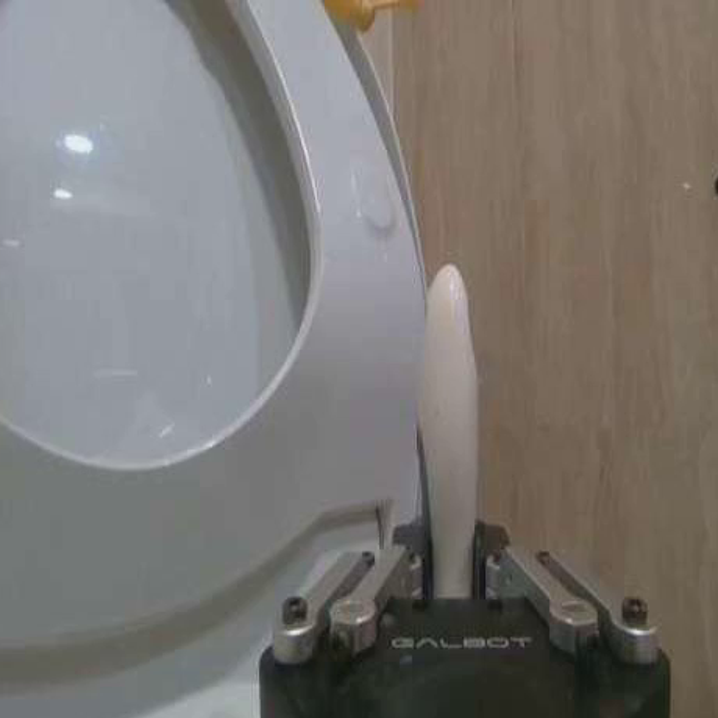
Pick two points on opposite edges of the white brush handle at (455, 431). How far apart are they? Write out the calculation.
Actual size: about 1.9 cm
Edges: (420, 431), (478, 431)
Size in the image = 478 - 420 = 58 px
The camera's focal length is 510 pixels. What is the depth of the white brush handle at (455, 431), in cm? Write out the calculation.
Depth = focal length * actual size / size in the image = 510 * 1.9 / 58 = 16.7 cm
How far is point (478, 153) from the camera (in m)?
0.744
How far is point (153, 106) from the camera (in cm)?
34.1
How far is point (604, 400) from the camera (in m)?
0.588
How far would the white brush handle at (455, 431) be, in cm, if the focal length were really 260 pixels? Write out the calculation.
Depth = focal length * actual size / size in the image = 260 * 1.9 / 58 = 8.5 cm
